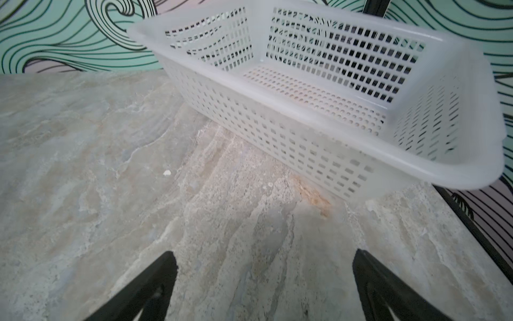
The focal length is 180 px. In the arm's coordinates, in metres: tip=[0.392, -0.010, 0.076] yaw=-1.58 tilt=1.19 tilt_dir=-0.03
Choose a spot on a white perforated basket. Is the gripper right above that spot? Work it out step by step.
White perforated basket: pixel (364, 97)
Where the gripper would land: (255, 286)
Error right in the picture ≈ 0.174 m
Error up in the picture ≈ 0.243 m
Picture right, in the arm's axes = (cos(yaw), sin(yaw)) = (cos(-1.58), sin(-1.58)) = (-0.009, -1.000)
Picture up, in the arm's axes = (-sin(yaw), cos(yaw)) = (1.000, -0.009)
Move = error right × picture right + error up × picture up = 0.174 × (-0.009, -1.000) + 0.243 × (1.000, -0.009) = (0.241, -0.176) m
Target = tip + move = (0.392, -0.010) + (0.241, -0.176) = (0.633, -0.186) m
Distance to move = √(0.241² + (-0.176)²) = 0.298 m
Lined up (within 0.02 m)? 0.298 ≥ 0.02, so no
